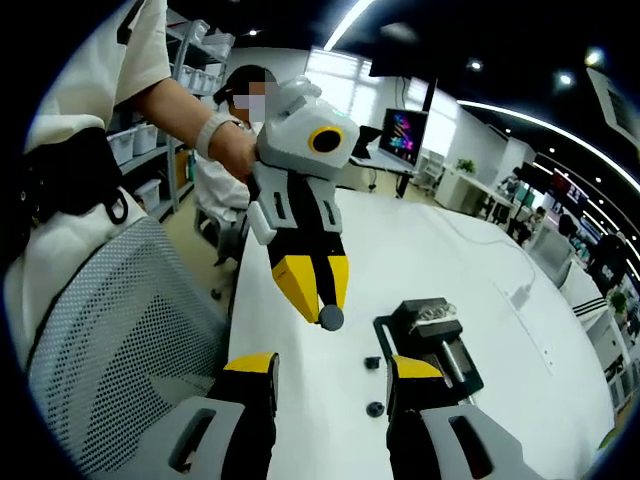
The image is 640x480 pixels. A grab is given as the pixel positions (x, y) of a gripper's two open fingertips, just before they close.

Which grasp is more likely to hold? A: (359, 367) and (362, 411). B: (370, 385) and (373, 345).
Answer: B

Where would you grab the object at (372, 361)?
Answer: [[359, 354], [383, 375]]

